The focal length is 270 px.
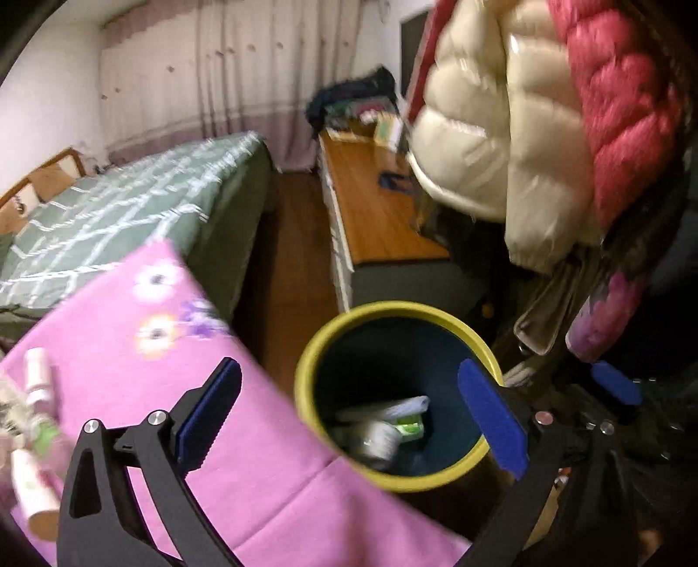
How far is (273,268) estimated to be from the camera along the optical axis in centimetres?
153.5

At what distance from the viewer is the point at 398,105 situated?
1.660 metres

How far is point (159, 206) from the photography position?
0.844 metres

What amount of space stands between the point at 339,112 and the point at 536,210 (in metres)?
1.904

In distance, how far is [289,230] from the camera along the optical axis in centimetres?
183.8

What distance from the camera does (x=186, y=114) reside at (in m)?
2.005

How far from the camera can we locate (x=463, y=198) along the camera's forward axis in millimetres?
349

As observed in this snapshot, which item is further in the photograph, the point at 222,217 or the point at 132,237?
the point at 222,217

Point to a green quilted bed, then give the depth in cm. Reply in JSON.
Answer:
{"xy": [130, 204], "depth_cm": 92.9}

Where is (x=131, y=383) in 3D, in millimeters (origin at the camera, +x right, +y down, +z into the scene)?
(-215, 95, 191)

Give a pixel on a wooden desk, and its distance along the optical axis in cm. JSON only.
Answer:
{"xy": [374, 209], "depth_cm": 81.1}

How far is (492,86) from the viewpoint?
0.725 feet

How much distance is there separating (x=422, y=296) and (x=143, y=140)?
3240mm

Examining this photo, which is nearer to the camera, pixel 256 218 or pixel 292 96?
pixel 256 218

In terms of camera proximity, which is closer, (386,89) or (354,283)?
(354,283)

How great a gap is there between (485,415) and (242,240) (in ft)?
4.020

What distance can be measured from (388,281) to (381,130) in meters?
1.192

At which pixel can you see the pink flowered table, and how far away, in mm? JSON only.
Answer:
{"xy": [130, 349], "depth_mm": 217}

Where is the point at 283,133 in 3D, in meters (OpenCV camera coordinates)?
(-0.633, -1.565, 2.349)

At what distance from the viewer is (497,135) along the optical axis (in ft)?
0.857
